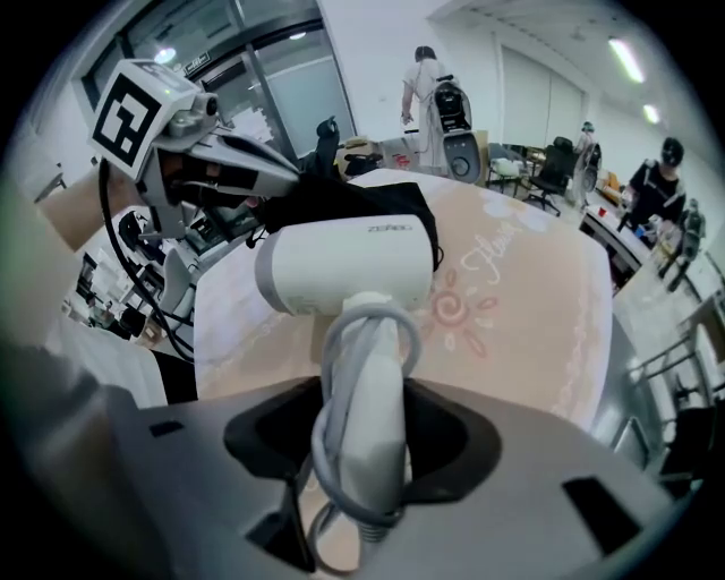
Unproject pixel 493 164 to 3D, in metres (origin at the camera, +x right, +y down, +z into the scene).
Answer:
(1.959, -1.962, 1.861)

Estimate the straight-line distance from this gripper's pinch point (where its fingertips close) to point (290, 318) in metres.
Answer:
0.15

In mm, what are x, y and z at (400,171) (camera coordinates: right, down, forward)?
(117, -397, 481)

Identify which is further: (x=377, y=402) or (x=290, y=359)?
(x=290, y=359)

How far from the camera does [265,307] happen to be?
0.24 meters

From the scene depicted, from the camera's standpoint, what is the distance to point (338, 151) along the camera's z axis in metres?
1.59

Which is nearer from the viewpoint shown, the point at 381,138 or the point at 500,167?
the point at 381,138

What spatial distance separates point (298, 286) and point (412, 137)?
2259 mm

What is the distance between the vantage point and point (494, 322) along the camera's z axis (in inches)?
6.25

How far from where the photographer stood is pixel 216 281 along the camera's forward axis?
0.33 m

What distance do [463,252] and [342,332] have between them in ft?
0.74

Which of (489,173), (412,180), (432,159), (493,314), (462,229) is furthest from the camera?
(489,173)

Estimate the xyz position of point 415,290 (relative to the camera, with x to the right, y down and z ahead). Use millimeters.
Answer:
(32, -2, 105)

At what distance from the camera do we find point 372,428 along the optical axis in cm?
6.1

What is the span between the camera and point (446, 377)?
5.53 inches

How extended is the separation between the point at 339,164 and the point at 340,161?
0.148 ft

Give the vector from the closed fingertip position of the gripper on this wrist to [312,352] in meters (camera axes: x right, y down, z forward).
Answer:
(-0.052, 0.014, 0.078)

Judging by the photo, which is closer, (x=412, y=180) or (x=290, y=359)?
(x=290, y=359)

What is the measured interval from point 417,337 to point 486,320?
0.12m

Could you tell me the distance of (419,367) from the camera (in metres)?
0.15

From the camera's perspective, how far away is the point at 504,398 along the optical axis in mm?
115

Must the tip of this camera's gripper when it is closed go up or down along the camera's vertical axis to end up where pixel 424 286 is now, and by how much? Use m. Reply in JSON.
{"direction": "up", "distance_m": 0.058}

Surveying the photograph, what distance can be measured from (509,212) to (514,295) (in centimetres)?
21.8

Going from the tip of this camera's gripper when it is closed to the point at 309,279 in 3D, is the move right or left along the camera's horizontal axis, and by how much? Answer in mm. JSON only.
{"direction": "left", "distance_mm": 27}

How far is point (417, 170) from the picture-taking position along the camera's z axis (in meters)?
1.66

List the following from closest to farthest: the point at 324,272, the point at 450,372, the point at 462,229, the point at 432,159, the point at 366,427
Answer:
the point at 366,427 → the point at 324,272 → the point at 450,372 → the point at 462,229 → the point at 432,159

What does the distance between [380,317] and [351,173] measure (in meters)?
1.89
